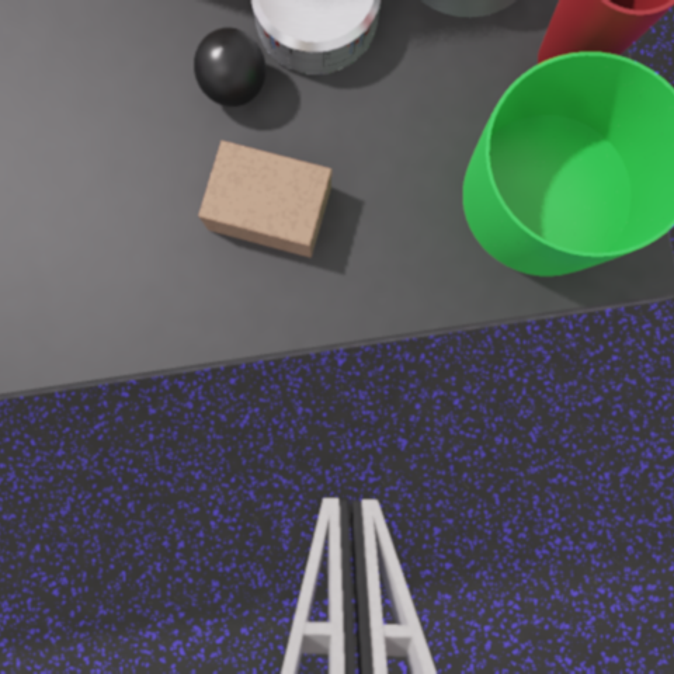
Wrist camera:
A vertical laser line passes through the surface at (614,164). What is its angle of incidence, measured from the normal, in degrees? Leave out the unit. 1
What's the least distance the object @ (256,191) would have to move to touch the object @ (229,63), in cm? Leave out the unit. 2.9
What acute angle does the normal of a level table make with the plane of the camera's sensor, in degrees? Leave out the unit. 84
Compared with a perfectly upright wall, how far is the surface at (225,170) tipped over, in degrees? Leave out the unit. 90
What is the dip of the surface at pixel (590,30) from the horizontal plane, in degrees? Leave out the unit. 85
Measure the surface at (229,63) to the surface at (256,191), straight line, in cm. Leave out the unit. 8.0
